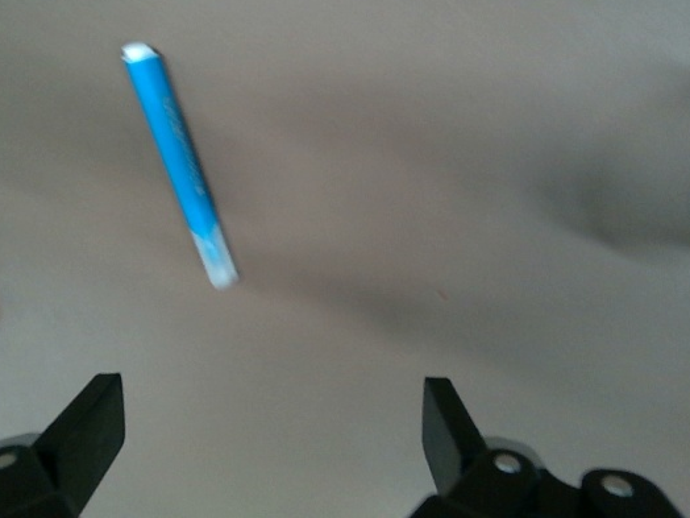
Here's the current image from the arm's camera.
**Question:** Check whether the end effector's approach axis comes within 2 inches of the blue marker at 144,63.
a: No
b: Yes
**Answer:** a: No

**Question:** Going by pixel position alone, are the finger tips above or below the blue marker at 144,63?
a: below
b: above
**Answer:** a: below

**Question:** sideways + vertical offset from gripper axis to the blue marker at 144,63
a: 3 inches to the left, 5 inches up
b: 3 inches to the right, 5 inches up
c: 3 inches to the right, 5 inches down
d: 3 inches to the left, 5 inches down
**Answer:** a: 3 inches to the left, 5 inches up

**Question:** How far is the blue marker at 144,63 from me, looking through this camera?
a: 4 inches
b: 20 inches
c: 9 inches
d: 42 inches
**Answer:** c: 9 inches

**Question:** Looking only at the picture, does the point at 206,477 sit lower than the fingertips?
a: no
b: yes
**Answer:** b: yes

